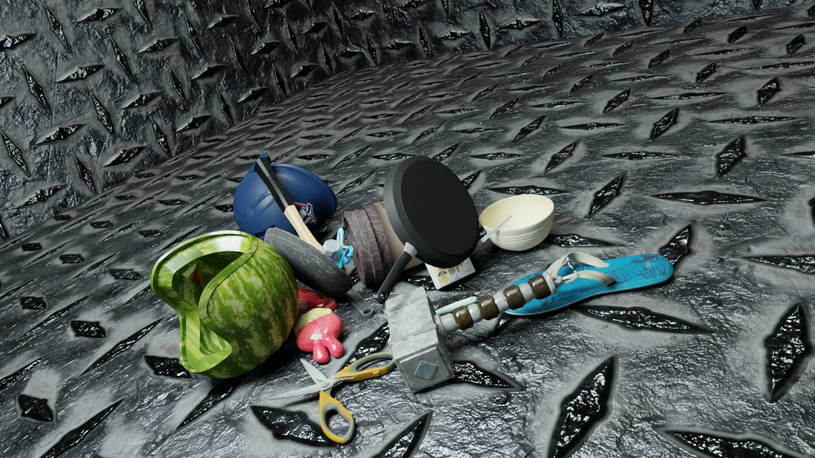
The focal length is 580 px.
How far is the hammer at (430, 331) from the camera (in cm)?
94.6
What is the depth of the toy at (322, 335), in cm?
107.9
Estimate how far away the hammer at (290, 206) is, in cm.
131.0
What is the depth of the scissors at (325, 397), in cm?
94.8
